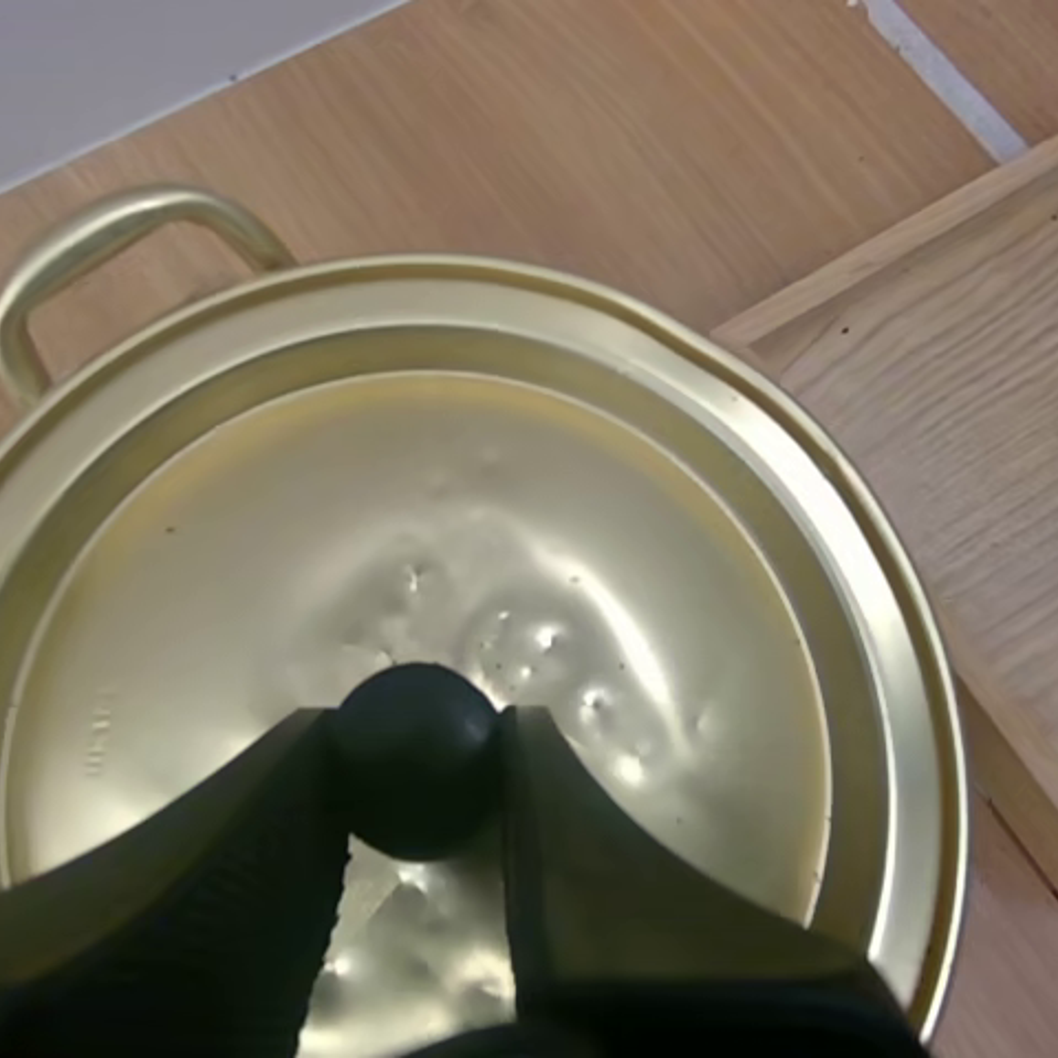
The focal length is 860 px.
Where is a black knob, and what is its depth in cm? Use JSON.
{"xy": [417, 728], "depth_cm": 11.4}
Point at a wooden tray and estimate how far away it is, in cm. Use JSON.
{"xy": [999, 353], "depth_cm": 23.0}
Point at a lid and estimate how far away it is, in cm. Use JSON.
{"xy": [349, 468], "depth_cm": 14.5}
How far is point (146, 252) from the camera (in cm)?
23.8
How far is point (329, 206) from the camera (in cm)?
24.4
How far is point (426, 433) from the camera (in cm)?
14.6
